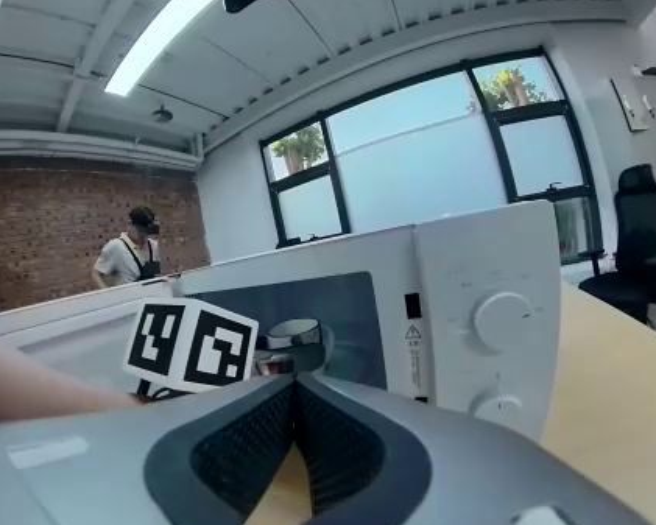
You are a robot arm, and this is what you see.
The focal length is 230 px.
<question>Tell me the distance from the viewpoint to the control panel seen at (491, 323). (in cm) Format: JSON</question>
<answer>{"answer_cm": 13.9}</answer>
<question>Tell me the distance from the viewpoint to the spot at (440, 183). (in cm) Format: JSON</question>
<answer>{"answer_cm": 219.3}</answer>
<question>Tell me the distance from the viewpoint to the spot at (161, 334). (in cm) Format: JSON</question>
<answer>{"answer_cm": 13.7}</answer>
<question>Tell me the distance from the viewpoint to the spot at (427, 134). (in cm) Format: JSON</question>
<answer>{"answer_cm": 217.1}</answer>
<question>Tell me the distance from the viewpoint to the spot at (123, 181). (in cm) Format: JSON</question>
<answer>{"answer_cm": 212.9}</answer>
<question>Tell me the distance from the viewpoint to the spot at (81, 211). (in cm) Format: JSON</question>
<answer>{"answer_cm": 167.7}</answer>
